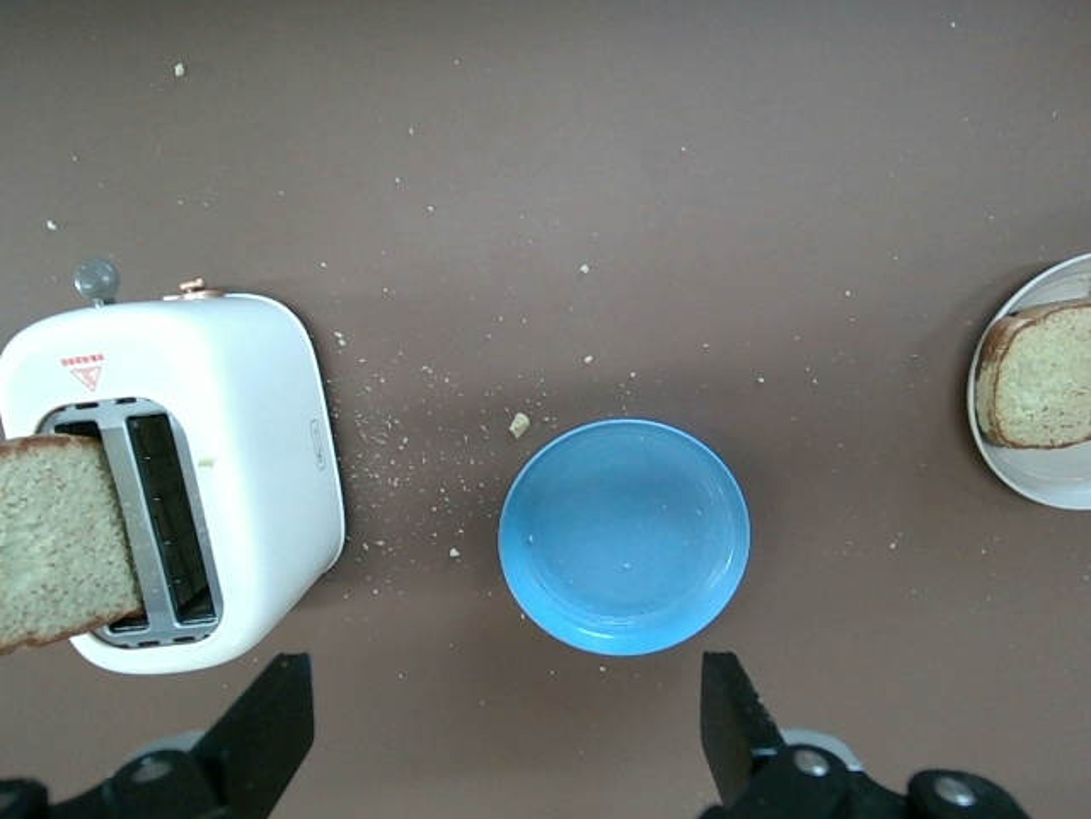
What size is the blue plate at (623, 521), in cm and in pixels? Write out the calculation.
Actual size ≈ 19.8 cm
Edges: (500, 537), (749, 537)
Apparent size = 749 − 500 = 249 px
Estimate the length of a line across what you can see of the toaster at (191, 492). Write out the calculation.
Actual size ≈ 21.4 cm
Edges: (131, 303), (242, 653)
Apparent size = √((242 − 131)² + (653 − 303)²) = 367 px
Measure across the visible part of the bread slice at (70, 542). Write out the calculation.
Actual size ≈ 10.7 cm
Edges: (70, 435), (70, 635)
Apparent size = 635 − 435 = 200 px
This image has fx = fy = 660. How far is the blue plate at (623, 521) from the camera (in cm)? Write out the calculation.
Distance = focal length × actual size / apparent size = 660 × 19.8 / 249 = 52.5 cm
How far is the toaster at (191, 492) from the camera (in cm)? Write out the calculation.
Distance = focal length × actual size / apparent size = 660 × 21.4 / 367 = 38.5 cm
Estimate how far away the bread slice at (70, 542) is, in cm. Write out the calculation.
Distance = focal length × actual size / apparent size = 660 × 10.7 / 200 = 35.3 cm
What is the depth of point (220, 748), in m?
0.11
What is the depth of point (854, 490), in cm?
53.7
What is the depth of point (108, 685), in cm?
58.3
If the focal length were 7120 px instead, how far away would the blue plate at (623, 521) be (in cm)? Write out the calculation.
Distance = focal length × actual size / apparent size = 7120 × 19.8 / 249 = 566.2 cm
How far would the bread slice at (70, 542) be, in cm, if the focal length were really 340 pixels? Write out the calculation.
Distance = focal length × actual size / apparent size = 340 × 10.7 / 200 = 18.2 cm
